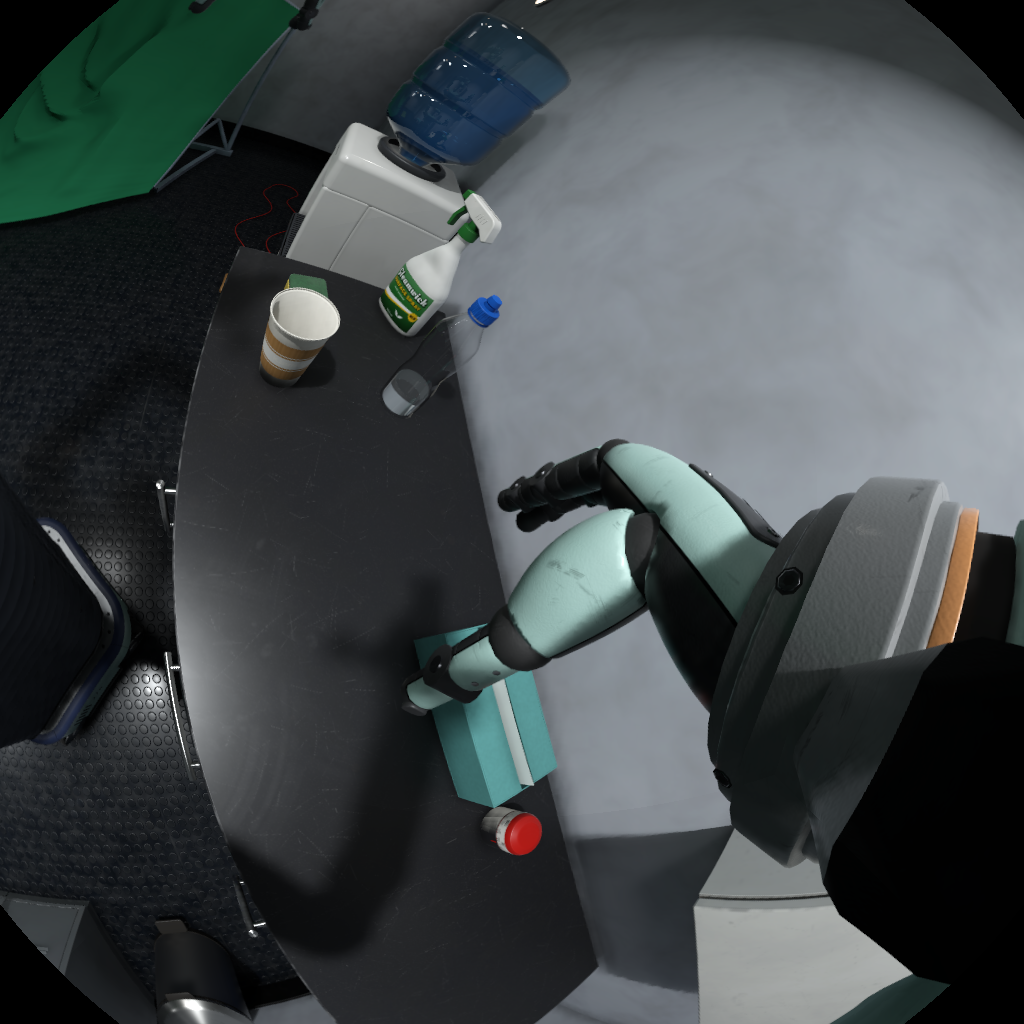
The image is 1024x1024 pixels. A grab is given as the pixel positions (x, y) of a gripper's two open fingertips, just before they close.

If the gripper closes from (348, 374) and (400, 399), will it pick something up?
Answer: No

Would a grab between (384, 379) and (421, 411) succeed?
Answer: Yes

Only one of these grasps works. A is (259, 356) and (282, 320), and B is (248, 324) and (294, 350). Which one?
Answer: A

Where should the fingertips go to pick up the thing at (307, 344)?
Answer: [[258, 336], [324, 358]]

